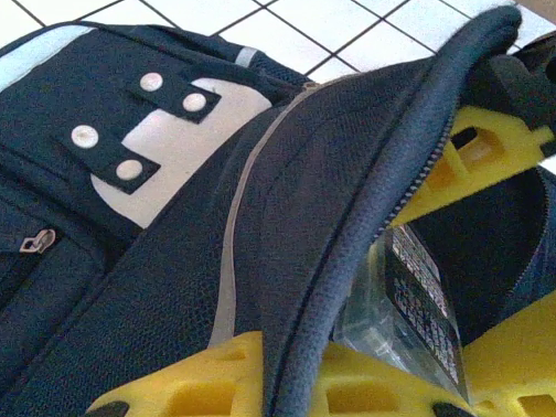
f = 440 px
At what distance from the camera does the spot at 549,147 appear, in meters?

Close to 0.098 meters.

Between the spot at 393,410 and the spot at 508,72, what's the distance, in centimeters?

Approximately 7.5 centimeters.

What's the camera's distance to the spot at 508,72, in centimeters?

That's 9.5 centimeters.

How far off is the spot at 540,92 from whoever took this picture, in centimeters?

About 9.5 centimeters from the camera.

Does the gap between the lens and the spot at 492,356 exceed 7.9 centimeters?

Yes

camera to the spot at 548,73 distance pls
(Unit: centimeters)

I'd estimate 9.9 centimeters.

